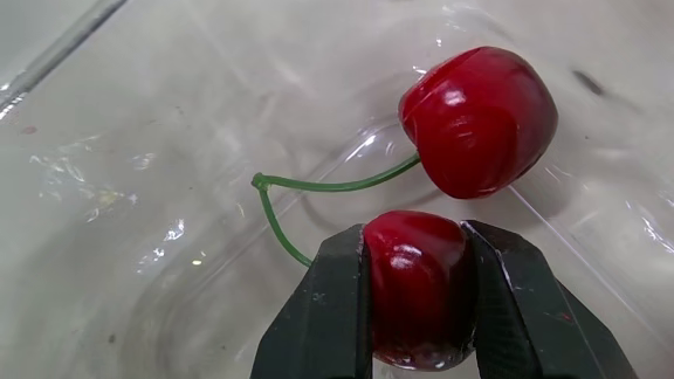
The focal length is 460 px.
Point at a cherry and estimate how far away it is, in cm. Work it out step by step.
Position in the image: (480, 117)
Edge pixels: (419, 154), (544, 85)
Apparent size = sqrt((544 - 419)^2 + (154 - 85)^2) = 143 px
Actual size ≈ 3.0 cm
Distance from the camera = focal length * actual size / apparent size = 460 * 3.0 / 143 = 9.7 cm
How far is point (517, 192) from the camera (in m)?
0.120
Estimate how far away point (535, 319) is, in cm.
6.5
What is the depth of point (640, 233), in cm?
11.4
